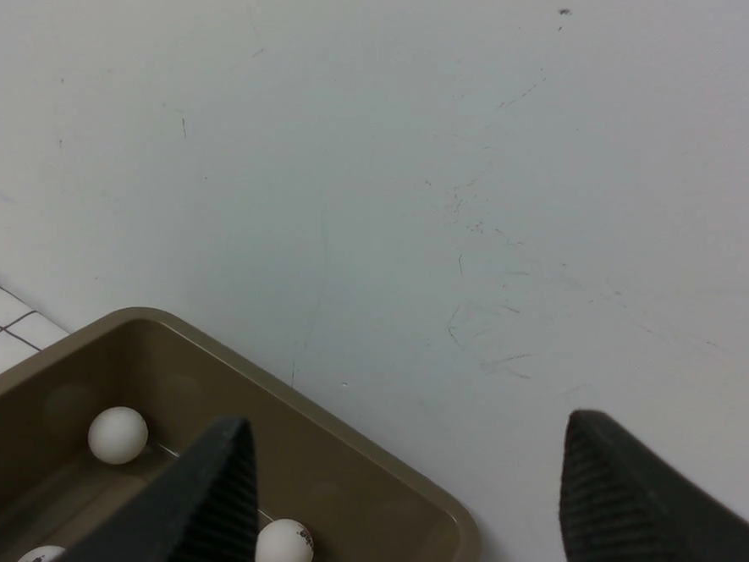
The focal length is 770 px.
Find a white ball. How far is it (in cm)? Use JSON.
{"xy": [119, 427], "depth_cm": 54.7}
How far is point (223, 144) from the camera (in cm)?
51.2
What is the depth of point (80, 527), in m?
0.514
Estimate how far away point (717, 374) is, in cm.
42.2
